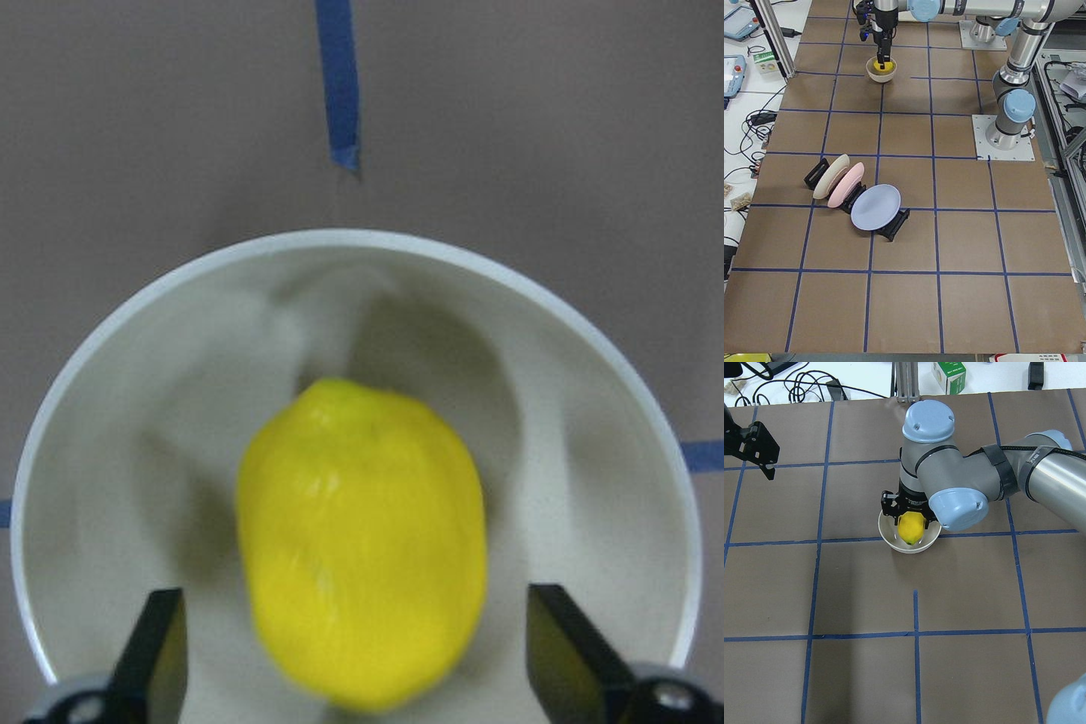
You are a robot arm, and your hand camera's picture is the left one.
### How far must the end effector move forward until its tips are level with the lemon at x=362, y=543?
0.007 meters

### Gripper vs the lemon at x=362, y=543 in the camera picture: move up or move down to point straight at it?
up

